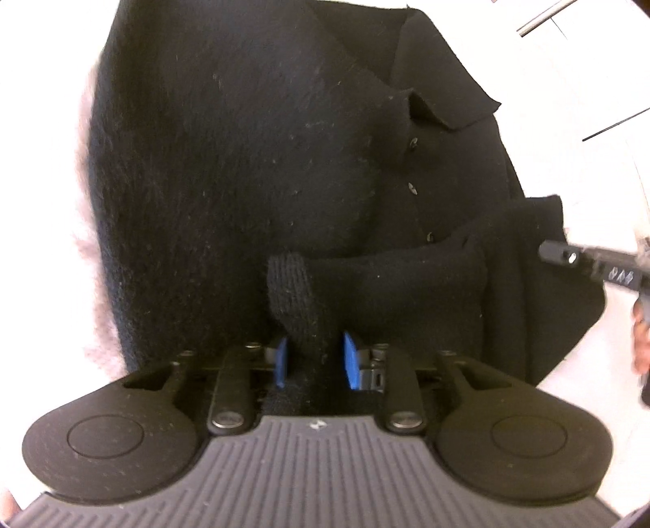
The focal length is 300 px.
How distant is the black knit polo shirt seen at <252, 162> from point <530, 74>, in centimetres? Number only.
66.6
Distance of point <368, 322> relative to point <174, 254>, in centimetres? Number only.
8.9
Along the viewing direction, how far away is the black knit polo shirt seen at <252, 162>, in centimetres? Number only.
13.6
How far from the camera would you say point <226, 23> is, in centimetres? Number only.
13.6
